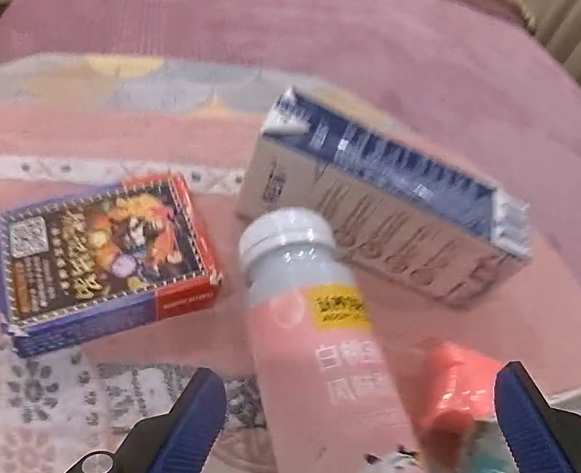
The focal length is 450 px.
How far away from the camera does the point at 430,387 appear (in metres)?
0.174

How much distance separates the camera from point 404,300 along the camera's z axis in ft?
0.706

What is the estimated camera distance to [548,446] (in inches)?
2.81

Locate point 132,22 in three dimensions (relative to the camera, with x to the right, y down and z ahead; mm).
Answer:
(-290, -371, 692)

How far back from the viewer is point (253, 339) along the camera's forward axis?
6.24 inches

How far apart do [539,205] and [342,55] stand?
0.457 meters

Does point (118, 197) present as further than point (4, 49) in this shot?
No

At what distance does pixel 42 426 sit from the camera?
5.46 inches

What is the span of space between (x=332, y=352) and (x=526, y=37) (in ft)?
6.007

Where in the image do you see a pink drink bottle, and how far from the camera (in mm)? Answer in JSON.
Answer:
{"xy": [353, 423], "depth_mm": 125}

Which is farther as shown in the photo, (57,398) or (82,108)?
(82,108)

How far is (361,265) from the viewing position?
0.221m

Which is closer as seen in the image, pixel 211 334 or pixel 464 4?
pixel 211 334

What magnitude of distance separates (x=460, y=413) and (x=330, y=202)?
4.14 inches

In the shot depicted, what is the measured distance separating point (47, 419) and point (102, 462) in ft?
0.299

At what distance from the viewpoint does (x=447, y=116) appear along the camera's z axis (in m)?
0.768

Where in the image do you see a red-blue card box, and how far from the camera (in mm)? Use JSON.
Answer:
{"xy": [106, 255], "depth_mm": 168}

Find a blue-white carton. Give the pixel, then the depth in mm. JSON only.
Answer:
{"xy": [399, 206], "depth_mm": 186}

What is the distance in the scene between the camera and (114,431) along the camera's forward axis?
0.146 meters

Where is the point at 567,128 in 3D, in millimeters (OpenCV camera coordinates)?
(700, -292, 971)
